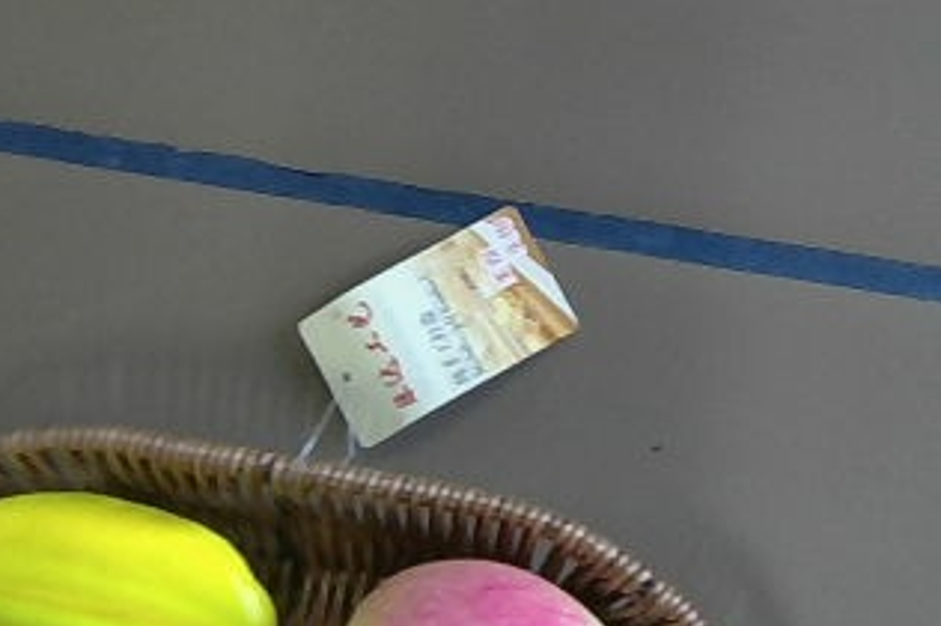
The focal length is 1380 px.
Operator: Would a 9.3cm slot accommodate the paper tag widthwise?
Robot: yes
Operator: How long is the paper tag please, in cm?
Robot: 7.0cm
